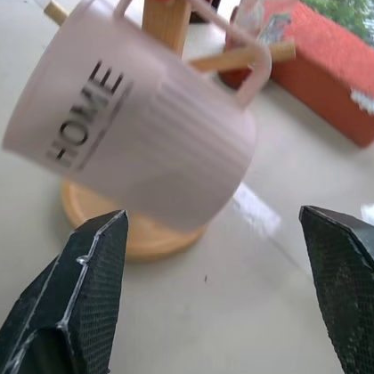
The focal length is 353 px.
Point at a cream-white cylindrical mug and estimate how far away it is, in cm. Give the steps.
Location: (132, 141)
Edges: (44, 51), (252, 155)
Size in the image = √((252 - 44)² + (155 - 51)²) = 233 px
True size ≈ 10.6 cm
Depth = focal length · true size / size in the image = 353 · 10.6 / 233 = 16.1 cm
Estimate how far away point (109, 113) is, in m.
0.15
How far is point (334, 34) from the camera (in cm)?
41.2
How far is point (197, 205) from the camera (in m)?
0.17
